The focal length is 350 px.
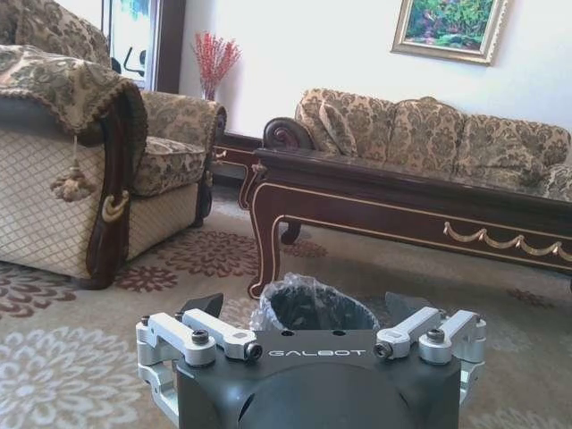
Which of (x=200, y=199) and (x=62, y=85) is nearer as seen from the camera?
(x=62, y=85)

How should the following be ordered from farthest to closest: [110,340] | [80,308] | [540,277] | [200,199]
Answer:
[540,277] > [200,199] > [80,308] > [110,340]

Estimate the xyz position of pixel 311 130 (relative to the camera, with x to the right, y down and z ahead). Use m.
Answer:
(0.162, -0.592, 2.345)

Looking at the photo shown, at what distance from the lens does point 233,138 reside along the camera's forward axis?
7.859 feet

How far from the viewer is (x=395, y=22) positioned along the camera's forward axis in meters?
2.85

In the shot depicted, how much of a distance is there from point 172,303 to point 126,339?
22.4cm

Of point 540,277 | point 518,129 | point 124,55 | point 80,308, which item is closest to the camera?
point 80,308

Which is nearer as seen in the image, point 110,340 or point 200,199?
point 110,340

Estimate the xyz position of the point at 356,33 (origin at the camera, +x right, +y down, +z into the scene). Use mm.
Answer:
(573, -1540, 2904)

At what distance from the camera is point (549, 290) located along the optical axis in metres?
1.81

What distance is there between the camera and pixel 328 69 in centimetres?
299.5

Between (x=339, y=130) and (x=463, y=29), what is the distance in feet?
4.87

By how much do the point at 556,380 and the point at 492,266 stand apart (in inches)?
45.47

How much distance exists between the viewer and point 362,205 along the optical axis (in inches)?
43.65

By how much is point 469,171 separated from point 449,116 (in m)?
0.48

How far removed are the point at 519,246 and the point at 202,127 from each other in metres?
1.41

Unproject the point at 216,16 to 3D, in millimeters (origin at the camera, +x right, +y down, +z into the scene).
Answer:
(-609, -1753, 3026)

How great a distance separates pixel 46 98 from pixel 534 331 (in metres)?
1.73

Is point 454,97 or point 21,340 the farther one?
point 454,97

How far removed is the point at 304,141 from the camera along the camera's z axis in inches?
88.67

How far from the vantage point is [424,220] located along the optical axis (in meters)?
1.09

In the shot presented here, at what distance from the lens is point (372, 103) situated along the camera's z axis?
273.9 centimetres

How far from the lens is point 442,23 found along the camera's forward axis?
110.09 inches
